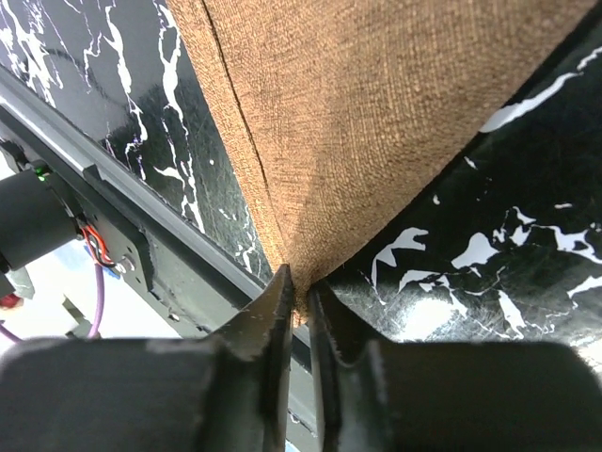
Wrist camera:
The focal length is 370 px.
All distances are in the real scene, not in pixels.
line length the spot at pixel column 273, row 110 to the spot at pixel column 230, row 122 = 0.023 m.
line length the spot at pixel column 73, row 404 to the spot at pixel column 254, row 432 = 0.035 m.
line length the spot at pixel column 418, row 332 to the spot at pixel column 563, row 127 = 0.082 m.
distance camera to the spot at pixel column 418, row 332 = 0.129 m.
